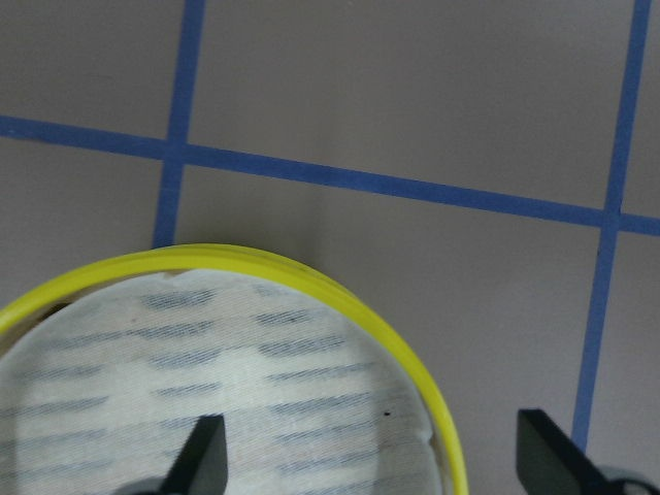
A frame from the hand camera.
Depth estimate for point x=88, y=94, please.
22.6 cm
Next, the distance between point x=69, y=34 and point x=287, y=83.
10.5 cm
How far is it from point x=390, y=227 over to point x=240, y=116?
9.3 cm
Based on this photo, what's the distance between point x=12, y=376 and point x=59, y=289?
5.3 cm
What's the distance to point x=12, y=376 from the camera position?
20.3 cm
Of point x=390, y=227 and point x=59, y=289, which has the smaller depth?
point x=59, y=289
Quick sanity check: point x=287, y=83 more than 20 cm out from the camera?
yes
Let me know the depth of point x=69, y=34.
22.5 cm
